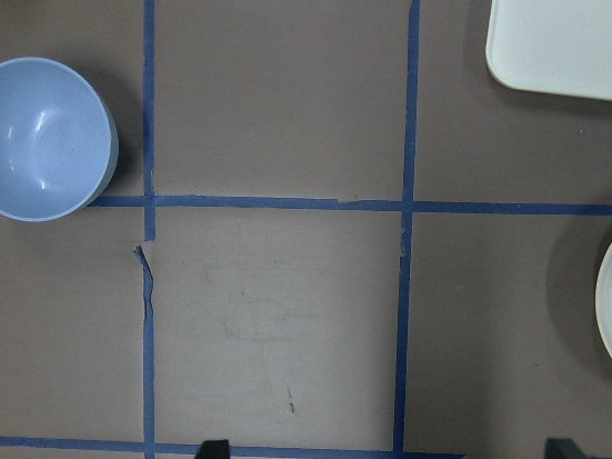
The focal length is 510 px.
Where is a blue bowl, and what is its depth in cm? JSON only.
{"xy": [46, 137], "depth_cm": 46.7}
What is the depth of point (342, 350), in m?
0.486
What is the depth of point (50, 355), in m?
0.492
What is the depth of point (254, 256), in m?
0.480
